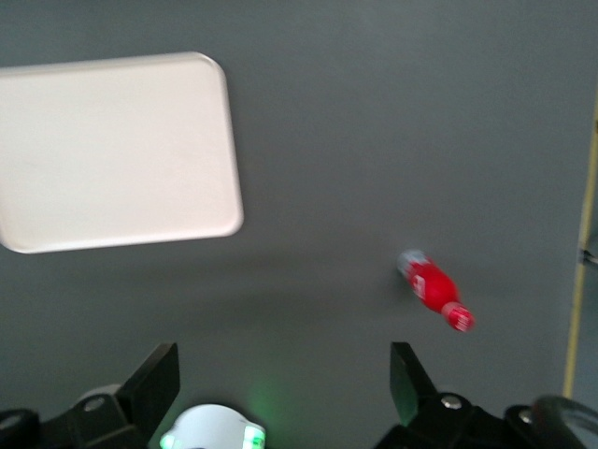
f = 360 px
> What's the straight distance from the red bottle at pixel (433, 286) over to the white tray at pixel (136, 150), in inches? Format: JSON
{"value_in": 18.4}
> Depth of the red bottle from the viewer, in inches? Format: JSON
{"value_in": 18.9}
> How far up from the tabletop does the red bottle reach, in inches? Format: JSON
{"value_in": 7.3}
